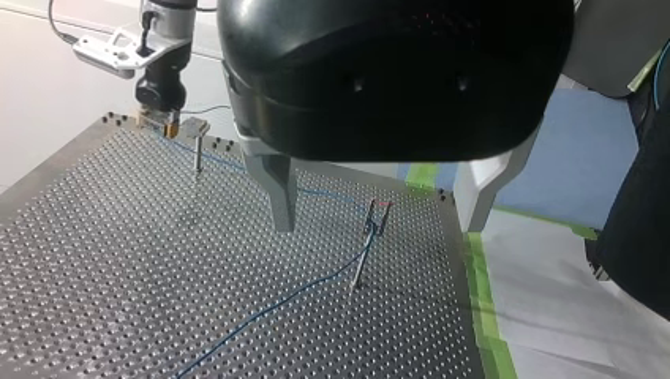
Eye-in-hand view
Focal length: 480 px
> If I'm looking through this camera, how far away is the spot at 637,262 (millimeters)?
943
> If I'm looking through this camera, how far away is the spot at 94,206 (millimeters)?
803
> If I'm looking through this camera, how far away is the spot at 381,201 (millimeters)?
1022
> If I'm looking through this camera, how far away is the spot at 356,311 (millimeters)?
733
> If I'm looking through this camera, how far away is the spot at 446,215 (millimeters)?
1034
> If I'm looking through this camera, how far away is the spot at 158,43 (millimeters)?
654
